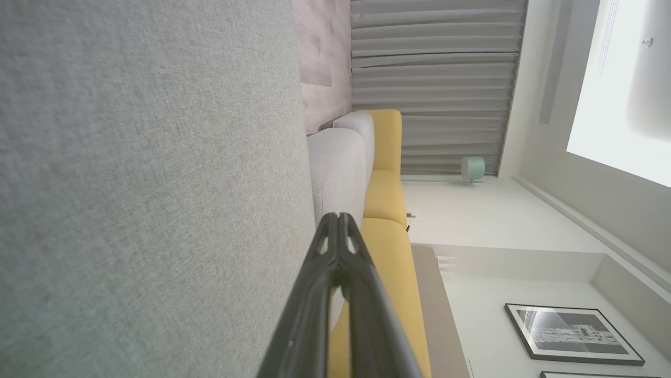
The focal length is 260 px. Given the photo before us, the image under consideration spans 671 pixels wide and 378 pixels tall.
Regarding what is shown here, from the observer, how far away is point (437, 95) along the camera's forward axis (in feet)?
10.958

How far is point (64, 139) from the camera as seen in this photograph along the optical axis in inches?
3.35

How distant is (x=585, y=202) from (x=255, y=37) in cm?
322.6

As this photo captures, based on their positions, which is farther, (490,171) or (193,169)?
(490,171)

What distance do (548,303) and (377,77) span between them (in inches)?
118.09

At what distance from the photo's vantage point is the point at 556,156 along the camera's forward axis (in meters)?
2.757

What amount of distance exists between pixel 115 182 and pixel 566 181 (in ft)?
11.556

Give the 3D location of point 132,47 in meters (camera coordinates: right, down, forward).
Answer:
(-0.088, -0.066, 0.106)

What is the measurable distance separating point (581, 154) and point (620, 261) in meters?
1.147

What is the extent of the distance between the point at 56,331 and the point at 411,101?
12.363 feet

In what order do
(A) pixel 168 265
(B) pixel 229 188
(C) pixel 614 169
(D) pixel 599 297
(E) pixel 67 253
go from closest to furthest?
(E) pixel 67 253
(A) pixel 168 265
(B) pixel 229 188
(D) pixel 599 297
(C) pixel 614 169

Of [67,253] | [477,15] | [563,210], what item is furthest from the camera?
[477,15]

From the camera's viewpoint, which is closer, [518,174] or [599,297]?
[599,297]

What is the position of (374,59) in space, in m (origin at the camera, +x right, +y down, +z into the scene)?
(0.505, -1.817, 3.282)

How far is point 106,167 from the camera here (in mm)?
99

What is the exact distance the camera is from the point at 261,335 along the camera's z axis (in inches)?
8.69

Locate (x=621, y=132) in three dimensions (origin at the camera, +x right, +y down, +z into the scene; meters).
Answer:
(2.348, -0.559, 1.978)

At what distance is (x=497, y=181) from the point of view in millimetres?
3393

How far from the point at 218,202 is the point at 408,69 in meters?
3.682

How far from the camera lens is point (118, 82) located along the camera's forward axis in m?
0.102

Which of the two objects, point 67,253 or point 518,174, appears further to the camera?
point 518,174

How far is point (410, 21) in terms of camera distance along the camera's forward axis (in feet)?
10.060

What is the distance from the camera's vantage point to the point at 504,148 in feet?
11.191
